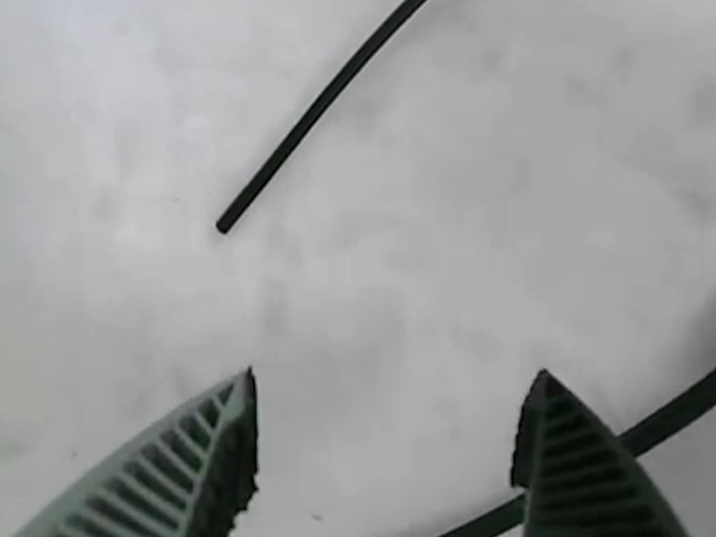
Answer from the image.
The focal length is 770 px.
<question>Compute the norm of the vector from the spot at (x=691, y=394) to the spot at (x=623, y=44).
A: 6.6 centimetres
B: 35.2 centimetres
C: 20.1 centimetres
D: 11.5 centimetres</question>
<answer>A</answer>
<question>From the camera, how far is the spot at (x=433, y=362)?
A: 31.2 centimetres
B: 15.1 centimetres</question>
<answer>B</answer>
<question>Compare the depth of the spot at (x=623, y=44) and the spot at (x=603, y=527); which is closer to the camera?
A: the spot at (x=623, y=44)
B: the spot at (x=603, y=527)</question>
<answer>B</answer>
<question>From the camera's point of view, is the spot at (x=208, y=75) more than 10 centimetres away?
A: Yes
B: No</question>
<answer>A</answer>
<question>Depth to the spot at (x=691, y=394), please.
A: 7.1 centimetres
B: 10.2 centimetres
C: 14.6 centimetres</question>
<answer>C</answer>
<question>camera to the spot at (x=146, y=407) distance pls
A: 135.4 centimetres
B: 31.8 centimetres
C: 15.4 centimetres
D: 65.7 centimetres</question>
<answer>C</answer>
<question>Estimate how far from the lens the spot at (x=379, y=216) is.
A: 15.3 centimetres
B: 31.2 centimetres
C: 63.7 centimetres</question>
<answer>A</answer>
